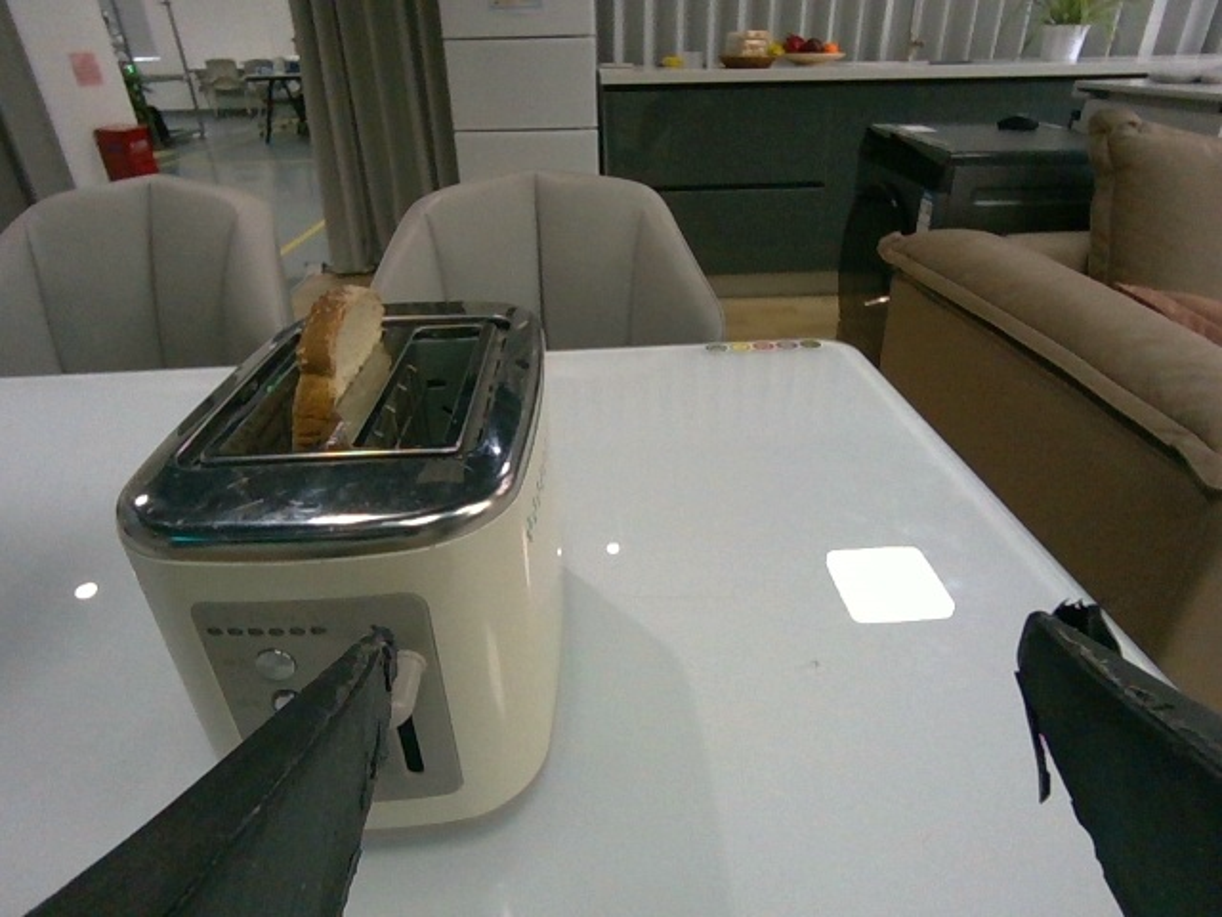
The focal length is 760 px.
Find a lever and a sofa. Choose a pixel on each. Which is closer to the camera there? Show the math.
Lever: pixel (405, 713), depth ≈ 25.5 cm
Sofa: pixel (1032, 344), depth ≈ 124.4 cm
Depths: 25.5 < 124.4
Answer: lever
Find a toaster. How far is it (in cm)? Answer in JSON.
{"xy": [354, 554], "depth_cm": 25.4}
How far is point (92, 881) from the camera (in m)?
0.061
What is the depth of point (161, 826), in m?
0.067
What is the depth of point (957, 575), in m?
0.525
